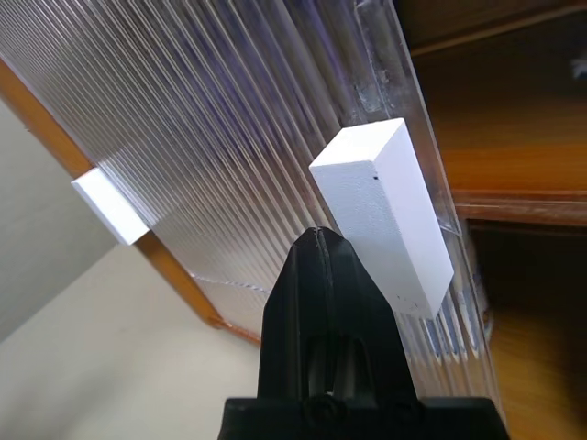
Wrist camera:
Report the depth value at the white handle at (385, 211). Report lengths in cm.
About 8.3 centimetres from the camera.
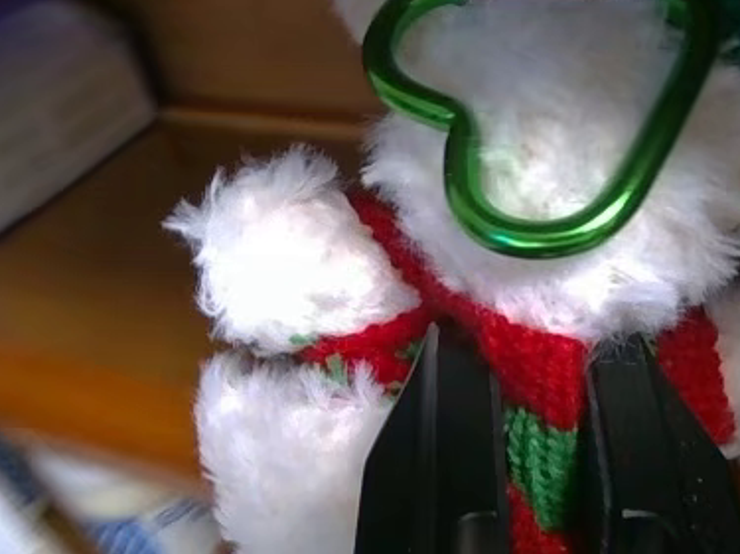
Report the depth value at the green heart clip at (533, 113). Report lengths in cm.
About 8.1 centimetres from the camera.
